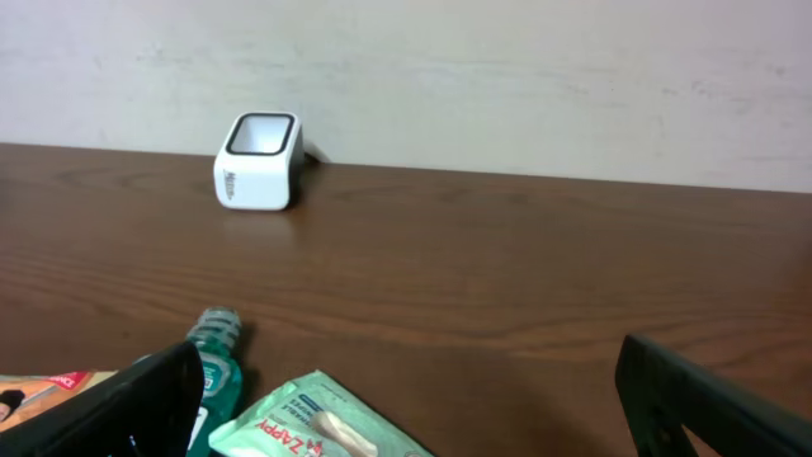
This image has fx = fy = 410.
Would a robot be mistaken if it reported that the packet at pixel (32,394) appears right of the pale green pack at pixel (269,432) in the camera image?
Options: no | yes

yes

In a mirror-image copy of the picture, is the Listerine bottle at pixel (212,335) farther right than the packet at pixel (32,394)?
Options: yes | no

no

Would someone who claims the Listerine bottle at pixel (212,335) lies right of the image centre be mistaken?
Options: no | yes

yes

